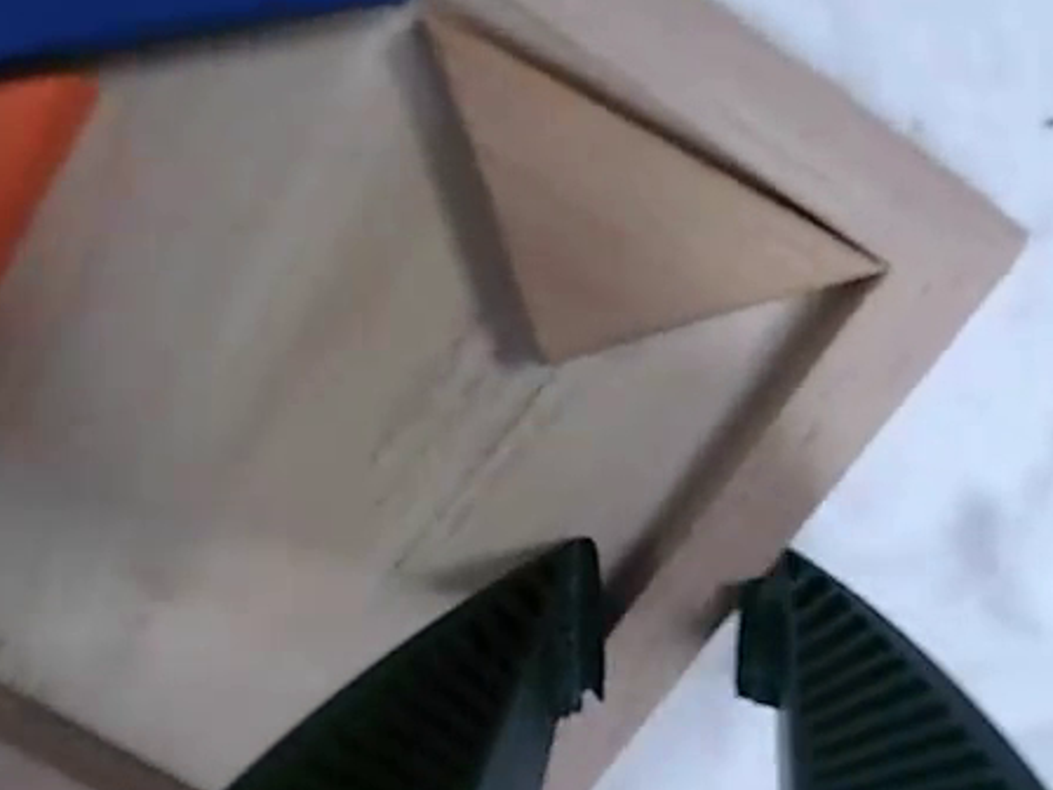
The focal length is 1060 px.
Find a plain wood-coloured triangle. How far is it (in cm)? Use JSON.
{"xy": [626, 217], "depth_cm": 10.2}
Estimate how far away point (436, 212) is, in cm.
11.0
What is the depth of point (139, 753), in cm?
13.5
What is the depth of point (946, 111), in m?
0.11
